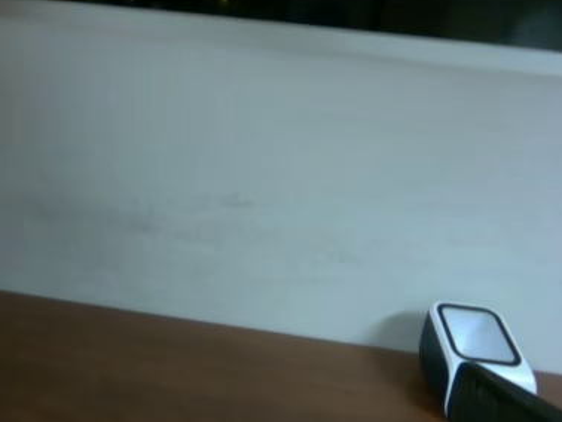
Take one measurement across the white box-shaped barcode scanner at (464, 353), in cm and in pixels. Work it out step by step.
True size: about 10.0 cm
Opposite edges: (421, 364), (513, 341)
Size in pixels = sqrt((513 - 421)^2 + (364 - 341)^2) = 95 px
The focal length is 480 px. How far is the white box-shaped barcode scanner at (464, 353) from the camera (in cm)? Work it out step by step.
Distance = focal length * true size / size in pixels = 480 * 10.0 / 95 = 50.5 cm
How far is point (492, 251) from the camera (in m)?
0.589
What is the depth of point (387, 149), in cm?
56.8
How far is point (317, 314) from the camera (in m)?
0.639
